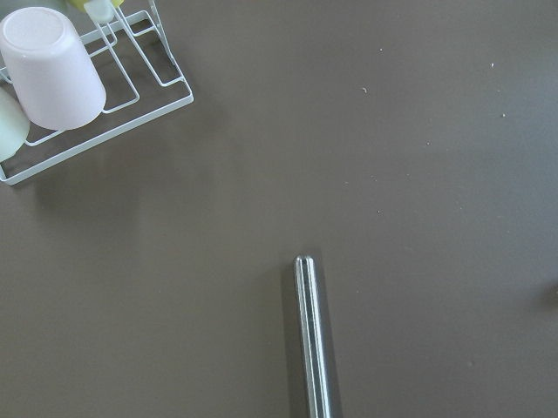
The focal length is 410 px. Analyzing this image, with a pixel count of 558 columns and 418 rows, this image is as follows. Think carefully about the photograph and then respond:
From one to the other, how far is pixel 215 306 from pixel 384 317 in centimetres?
18.1

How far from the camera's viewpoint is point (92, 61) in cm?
48.7

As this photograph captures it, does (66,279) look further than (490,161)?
No

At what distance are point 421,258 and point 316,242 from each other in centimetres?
12.1

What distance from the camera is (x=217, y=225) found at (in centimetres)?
45.1

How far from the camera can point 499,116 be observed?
0.507 meters

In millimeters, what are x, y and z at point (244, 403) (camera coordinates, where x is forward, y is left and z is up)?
(409, 35, -194)

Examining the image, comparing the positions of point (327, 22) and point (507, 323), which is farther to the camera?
point (327, 22)

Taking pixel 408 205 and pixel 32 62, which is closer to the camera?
pixel 32 62

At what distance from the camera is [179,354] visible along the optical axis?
1.366 ft

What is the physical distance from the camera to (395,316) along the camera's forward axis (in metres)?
0.440

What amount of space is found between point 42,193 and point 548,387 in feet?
1.935

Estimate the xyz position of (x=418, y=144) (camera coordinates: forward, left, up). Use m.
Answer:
(0.491, -0.169, 0.080)

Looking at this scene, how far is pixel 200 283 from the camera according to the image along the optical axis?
435 millimetres

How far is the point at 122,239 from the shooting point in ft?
1.446

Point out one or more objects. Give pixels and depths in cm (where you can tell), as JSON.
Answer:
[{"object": "steel muddler", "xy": [312, 340], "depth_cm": 41.1}, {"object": "cup rack", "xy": [88, 131]}]

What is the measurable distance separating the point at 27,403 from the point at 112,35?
410mm

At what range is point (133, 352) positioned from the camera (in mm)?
414
